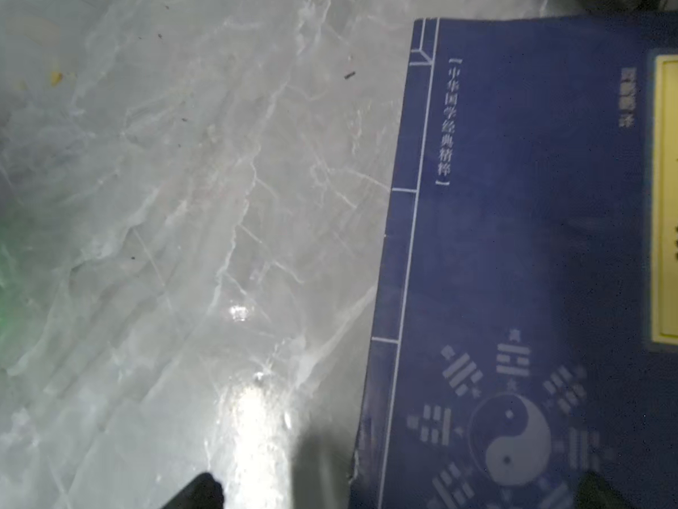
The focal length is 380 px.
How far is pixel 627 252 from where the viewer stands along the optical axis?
10.8 cm

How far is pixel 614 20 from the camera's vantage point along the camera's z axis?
0.414ft

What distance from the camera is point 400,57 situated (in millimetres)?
150

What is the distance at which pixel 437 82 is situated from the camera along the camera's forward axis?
140 mm

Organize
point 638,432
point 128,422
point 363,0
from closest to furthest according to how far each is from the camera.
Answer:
point 638,432 → point 128,422 → point 363,0

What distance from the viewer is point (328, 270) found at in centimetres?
13.7

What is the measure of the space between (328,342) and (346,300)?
0.014 meters

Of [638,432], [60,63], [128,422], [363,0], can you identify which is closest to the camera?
[638,432]

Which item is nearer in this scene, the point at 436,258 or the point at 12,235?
the point at 436,258

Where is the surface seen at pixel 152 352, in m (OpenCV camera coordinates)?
(-0.063, 0.032, 0.142)

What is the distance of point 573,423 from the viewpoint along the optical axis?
103 mm

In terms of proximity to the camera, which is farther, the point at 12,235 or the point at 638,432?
the point at 12,235

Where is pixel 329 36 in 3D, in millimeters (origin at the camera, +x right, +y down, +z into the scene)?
(-2, -82, 161)

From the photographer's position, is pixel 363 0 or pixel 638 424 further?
pixel 363 0

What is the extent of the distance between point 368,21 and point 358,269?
9.6 centimetres

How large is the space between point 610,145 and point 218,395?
0.152 metres

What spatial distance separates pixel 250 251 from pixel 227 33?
90mm

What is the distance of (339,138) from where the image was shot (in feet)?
0.488

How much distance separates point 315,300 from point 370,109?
0.071m

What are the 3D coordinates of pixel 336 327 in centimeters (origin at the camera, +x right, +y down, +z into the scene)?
(0.0, 2.3, 13.1)

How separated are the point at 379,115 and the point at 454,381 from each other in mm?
94

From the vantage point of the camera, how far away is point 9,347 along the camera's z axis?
15.2cm

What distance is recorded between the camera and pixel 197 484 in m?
0.089
